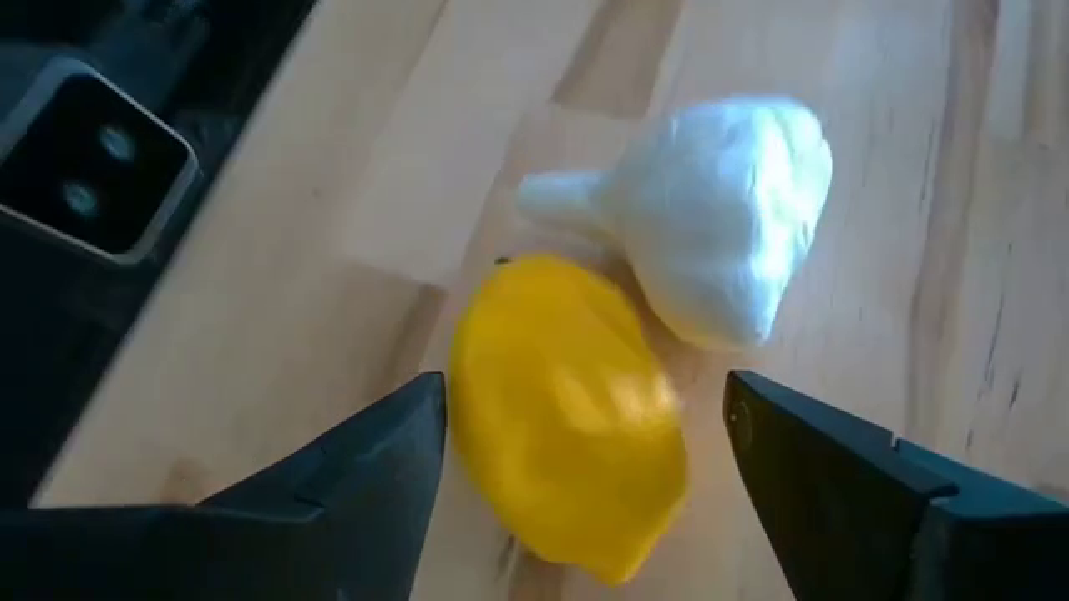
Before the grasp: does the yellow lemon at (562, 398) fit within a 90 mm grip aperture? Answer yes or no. Yes.
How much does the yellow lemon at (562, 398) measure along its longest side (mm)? About 64 mm.
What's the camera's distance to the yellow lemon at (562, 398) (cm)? About 9.7 cm.
